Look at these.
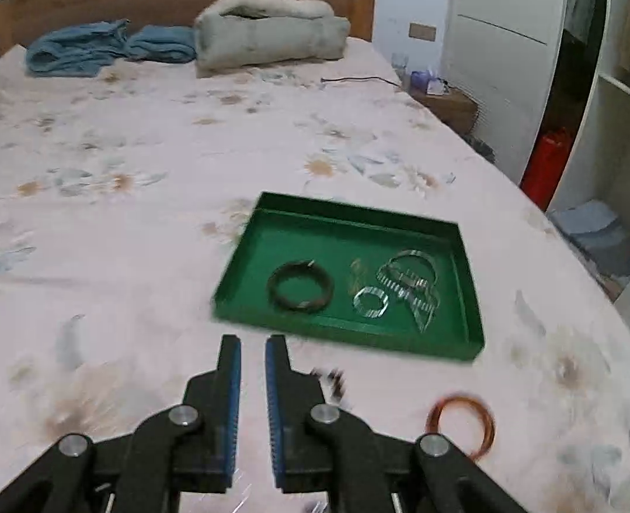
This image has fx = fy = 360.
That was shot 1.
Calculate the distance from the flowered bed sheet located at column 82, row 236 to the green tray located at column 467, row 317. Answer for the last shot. 536 mm
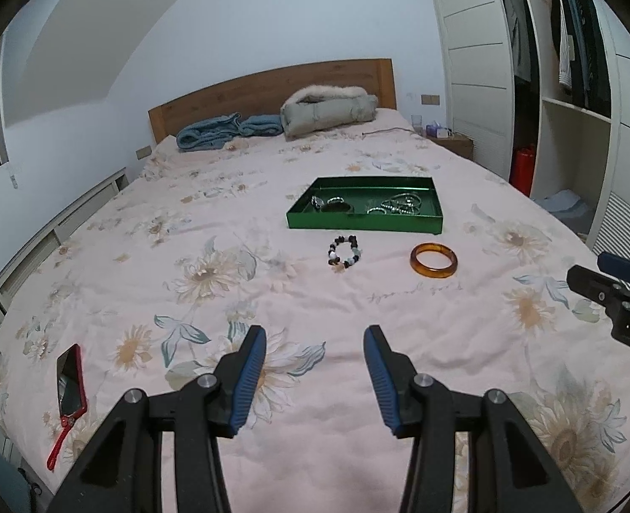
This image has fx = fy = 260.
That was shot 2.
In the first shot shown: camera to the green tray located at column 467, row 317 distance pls 409 mm
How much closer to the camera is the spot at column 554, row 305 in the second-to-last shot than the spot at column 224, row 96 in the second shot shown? 1087 mm
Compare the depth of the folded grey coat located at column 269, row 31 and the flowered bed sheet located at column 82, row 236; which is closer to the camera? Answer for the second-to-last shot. the flowered bed sheet
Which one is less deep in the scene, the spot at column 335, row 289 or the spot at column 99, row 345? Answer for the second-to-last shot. the spot at column 99, row 345
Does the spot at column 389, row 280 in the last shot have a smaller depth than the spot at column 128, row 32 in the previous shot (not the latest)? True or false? true
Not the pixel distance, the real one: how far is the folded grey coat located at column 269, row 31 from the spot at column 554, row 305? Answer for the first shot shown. 1110 mm
